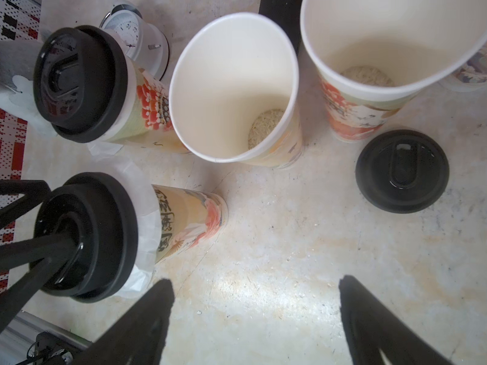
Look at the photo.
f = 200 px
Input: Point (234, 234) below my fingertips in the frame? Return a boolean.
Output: false
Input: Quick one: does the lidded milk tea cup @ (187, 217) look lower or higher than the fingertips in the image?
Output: higher
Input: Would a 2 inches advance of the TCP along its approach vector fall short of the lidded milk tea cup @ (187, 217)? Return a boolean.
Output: true
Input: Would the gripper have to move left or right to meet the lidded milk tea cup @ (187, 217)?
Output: left
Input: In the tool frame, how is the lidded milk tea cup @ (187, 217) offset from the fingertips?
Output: left 2.7 inches, then down 1.5 inches, then forward 4.3 inches
